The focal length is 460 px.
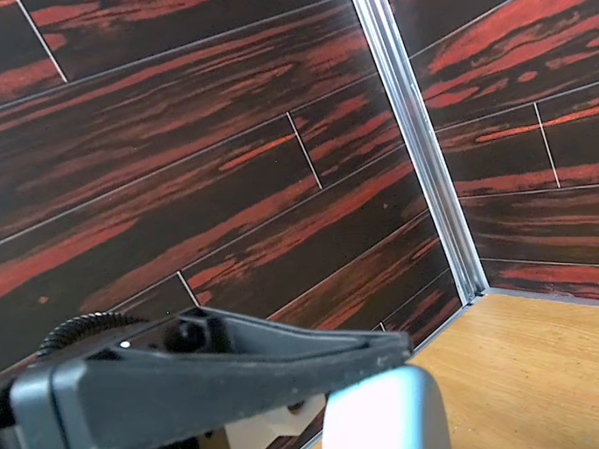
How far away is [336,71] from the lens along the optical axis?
0.707 m

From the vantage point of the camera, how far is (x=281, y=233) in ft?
2.217

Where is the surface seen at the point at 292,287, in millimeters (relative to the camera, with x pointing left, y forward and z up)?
(4, 683, -88)

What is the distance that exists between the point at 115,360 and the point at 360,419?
5.6cm

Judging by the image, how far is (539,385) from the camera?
472 millimetres

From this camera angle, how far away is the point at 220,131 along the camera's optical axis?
64.4cm

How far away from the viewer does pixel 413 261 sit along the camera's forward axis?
76.5 centimetres

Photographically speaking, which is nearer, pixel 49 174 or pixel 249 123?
pixel 49 174

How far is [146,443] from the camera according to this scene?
10.2cm

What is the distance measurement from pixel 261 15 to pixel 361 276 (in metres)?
0.368

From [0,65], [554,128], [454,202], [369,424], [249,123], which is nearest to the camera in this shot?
[369,424]

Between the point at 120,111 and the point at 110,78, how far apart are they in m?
0.034

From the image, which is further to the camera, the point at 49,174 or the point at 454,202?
the point at 454,202

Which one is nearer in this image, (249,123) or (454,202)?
(249,123)

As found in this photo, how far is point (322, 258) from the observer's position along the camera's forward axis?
700 millimetres

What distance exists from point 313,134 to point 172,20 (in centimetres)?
21.2

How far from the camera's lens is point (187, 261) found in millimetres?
628

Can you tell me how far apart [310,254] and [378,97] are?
25.5 cm

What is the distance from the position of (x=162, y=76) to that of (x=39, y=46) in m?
0.117

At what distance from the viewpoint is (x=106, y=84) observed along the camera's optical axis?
0.596 metres

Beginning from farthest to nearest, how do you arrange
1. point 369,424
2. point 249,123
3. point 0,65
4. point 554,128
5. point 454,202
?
1. point 454,202
2. point 249,123
3. point 0,65
4. point 554,128
5. point 369,424

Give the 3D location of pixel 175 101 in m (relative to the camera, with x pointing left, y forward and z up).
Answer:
(0.141, 0.624, 0.136)

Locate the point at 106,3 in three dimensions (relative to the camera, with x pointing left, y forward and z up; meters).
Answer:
(0.205, 0.598, 0.225)
